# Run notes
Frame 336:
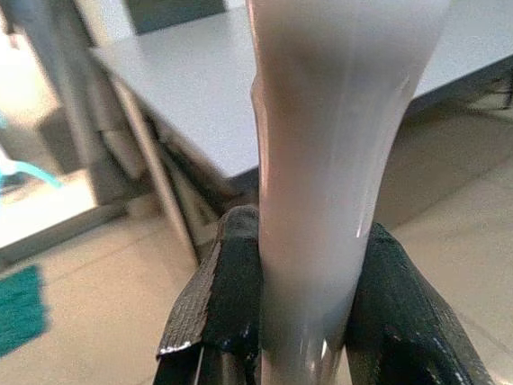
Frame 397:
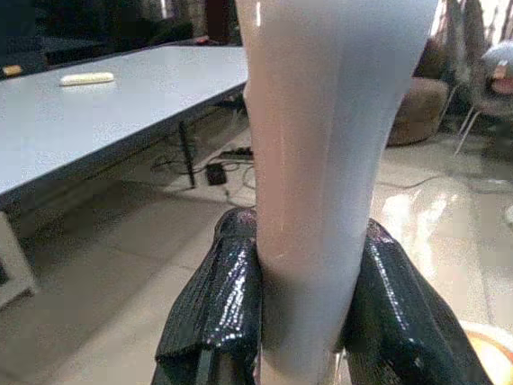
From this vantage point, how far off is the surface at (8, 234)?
Approximately 101.3 cm.

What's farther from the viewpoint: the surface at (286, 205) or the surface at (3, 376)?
The surface at (3, 376) is the more distant one.

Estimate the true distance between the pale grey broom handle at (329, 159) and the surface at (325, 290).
Around 2.5 cm, point to point.

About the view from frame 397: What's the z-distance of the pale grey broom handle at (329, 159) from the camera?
Depth: 5.5 cm.

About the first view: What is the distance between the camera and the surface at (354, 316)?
Approximately 6.6 cm.

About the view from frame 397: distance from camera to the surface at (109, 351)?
91.5 cm from the camera.

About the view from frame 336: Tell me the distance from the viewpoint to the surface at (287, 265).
6.5 cm from the camera.

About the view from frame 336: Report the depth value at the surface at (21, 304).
Approximately 103.3 cm.

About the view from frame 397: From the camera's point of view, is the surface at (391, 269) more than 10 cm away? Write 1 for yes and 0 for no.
0

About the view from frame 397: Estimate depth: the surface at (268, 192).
Around 6.3 cm.

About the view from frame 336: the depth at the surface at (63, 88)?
That's 98.4 cm.

